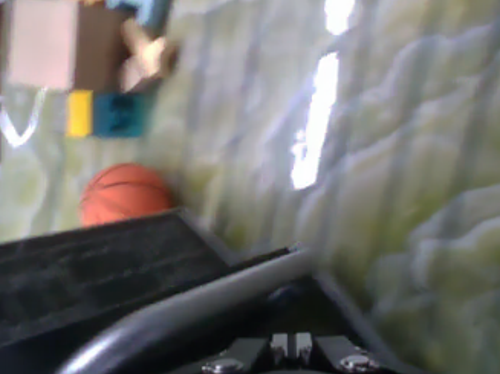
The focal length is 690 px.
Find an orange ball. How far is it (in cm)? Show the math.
Location: (124, 194)
Opposite edges: (81, 200), (163, 183)
Size in the image = √((163 − 81)² + (200 − 183)²) = 84 px
Real size ≈ 5.6 cm
Distance = focal length × real size ÷ size in the image = 690 × 5.6 ÷ 84 = 46.0 cm
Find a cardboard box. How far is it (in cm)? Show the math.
Location: (66, 49)
Opposite edges: (12, 40), (126, 49)
Size in the image = √((126 − 12)² + (49 − 40)²) = 114 px
Real size ≈ 7.9 cm
Distance = focal length × real size ÷ size in the image = 690 × 7.9 ÷ 114 = 47.8 cm
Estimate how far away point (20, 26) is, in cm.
49.2
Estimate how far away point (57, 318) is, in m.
0.321
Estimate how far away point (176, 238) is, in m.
0.438
